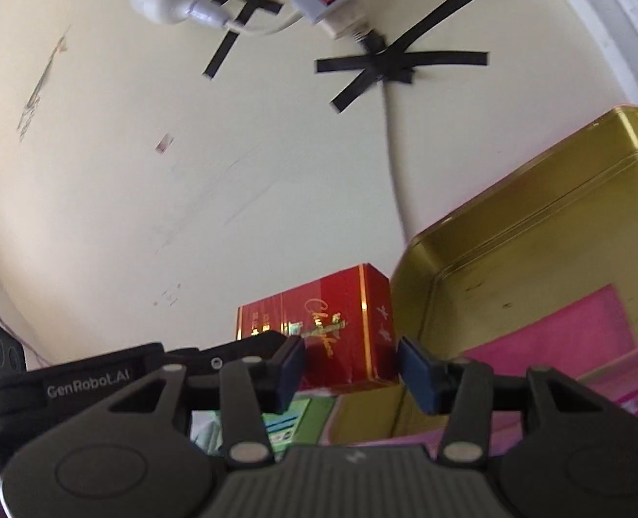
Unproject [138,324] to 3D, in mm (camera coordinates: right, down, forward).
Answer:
(-354, 124, 632)

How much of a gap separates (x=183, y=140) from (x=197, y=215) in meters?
0.113

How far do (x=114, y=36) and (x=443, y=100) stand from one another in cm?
51.1

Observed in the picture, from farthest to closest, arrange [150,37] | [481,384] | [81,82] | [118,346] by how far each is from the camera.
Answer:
[118,346] > [81,82] > [150,37] > [481,384]

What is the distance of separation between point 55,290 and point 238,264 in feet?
1.716

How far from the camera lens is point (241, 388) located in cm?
8.2

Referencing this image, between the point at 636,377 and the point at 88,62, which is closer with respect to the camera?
the point at 636,377

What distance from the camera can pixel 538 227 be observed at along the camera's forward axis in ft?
1.118

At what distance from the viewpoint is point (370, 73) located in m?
0.383

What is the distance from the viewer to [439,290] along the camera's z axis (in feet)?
1.285

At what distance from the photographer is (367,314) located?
0.135 metres

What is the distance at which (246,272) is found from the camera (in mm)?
527

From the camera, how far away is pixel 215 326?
0.583m

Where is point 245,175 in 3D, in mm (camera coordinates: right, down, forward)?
(-99, -111, 471)

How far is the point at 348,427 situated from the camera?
0.664 ft

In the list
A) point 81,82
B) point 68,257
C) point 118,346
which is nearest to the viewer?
point 81,82

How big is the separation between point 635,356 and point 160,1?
0.524 meters

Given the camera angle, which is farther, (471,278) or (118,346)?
(118,346)

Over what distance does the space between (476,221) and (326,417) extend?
0.890 feet

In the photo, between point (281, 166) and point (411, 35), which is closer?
point (411, 35)

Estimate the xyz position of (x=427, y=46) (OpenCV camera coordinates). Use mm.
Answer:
(121, -251, 358)

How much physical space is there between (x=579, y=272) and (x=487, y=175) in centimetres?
19.8

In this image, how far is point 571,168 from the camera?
311 mm
